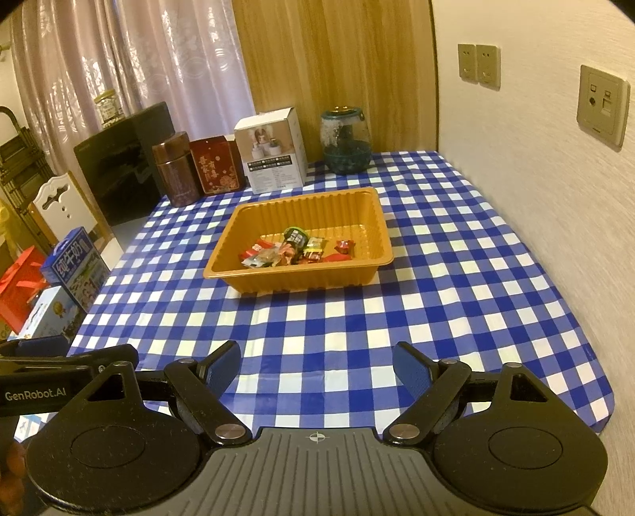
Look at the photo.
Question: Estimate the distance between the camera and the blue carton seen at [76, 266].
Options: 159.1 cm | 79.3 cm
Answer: 79.3 cm

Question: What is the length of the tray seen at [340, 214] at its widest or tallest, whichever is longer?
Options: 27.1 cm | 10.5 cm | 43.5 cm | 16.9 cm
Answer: 27.1 cm

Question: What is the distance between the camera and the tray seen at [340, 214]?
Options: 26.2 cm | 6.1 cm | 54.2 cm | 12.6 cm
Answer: 54.2 cm

